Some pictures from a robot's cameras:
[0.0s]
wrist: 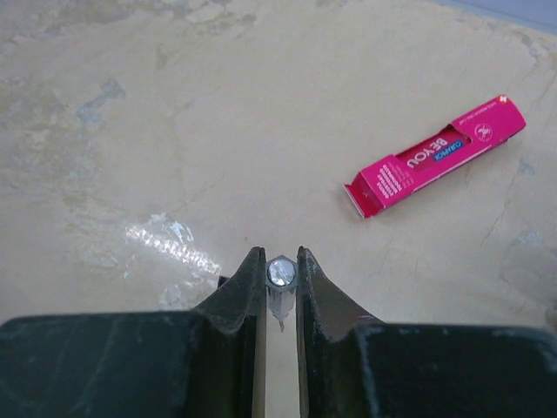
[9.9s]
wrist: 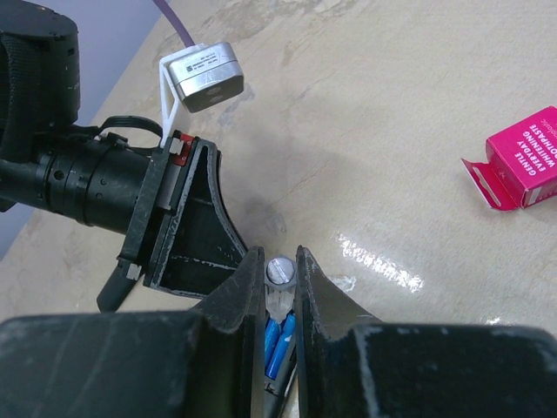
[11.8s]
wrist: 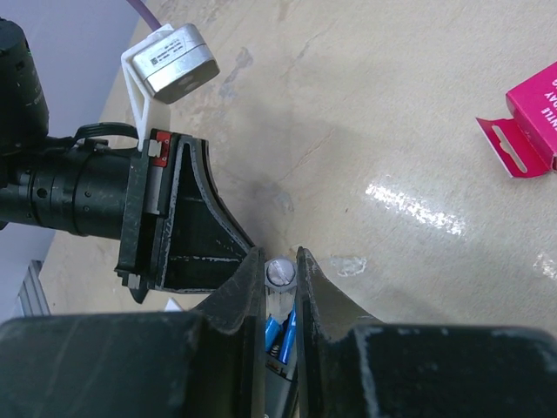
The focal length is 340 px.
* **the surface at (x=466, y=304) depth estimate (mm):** 176
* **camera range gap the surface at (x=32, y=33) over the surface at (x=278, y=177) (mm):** 240
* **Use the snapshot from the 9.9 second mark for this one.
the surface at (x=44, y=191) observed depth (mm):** 207
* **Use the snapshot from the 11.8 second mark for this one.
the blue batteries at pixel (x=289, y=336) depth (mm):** 228
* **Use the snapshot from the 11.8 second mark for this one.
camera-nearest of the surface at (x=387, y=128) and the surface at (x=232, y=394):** surface at (x=232, y=394)
